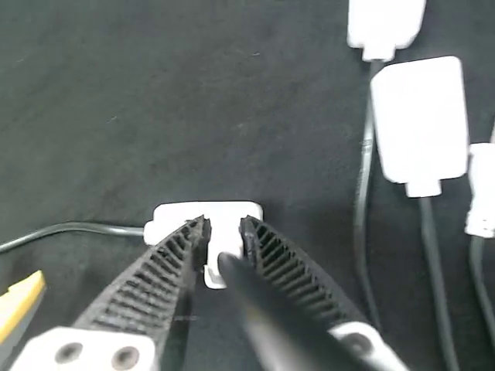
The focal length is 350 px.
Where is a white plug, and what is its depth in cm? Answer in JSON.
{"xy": [480, 223], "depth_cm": 14.7}
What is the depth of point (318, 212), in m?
0.168
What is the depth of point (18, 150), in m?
0.213
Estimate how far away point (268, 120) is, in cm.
17.7
